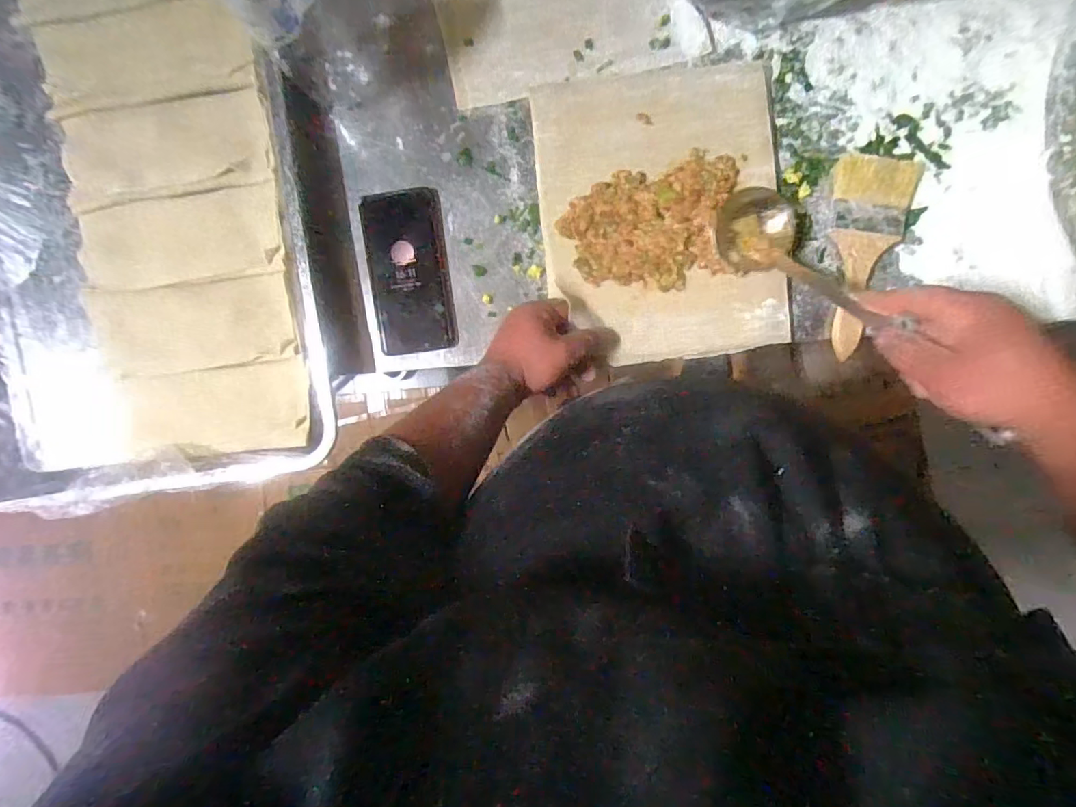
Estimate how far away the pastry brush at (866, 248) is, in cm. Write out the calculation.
Opposite edges: (905, 160), (840, 361)
True size parallel to the image plane ≈ 20.8 cm
Size in pixels = √((905 − 840)² + (361 − 160)²) = 211 px
Focal length ≈ 530 px
Distance = focal length × true size / size in pixels = 530 × 20.8 / 211 = 52.2 cm
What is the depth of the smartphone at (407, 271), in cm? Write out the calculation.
Opposite edges: (397, 191), (421, 353)
True size parallel to the image plane ≈ 16.8 cm
Size in pixels = √((421 − 397)² + (353 − 191)²) = 164 px
Distance = focal length × true size / size in pixels = 530 × 16.8 / 164 = 54.3 cm
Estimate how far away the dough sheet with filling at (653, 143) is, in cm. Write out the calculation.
Opposite edges: (651, 70), (682, 358)
True size parallel to the image plane ≈ 29.0 cm
Size in pixels = √((682 − 651)² + (358 − 70)²) = 290 px
Distance = focal length × true size / size in pixels = 530 × 29.0 / 290 = 53.0 cm
